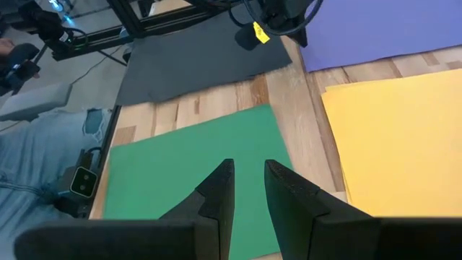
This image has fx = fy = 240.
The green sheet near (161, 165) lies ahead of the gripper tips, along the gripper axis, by two hundred sixty-two millimetres.
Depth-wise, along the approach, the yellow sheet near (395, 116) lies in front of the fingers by two hundred forty millimetres.
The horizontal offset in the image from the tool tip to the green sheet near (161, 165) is one hundred thirty millimetres left.
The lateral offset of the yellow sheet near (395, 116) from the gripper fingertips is two hundred thirty-six millimetres right.
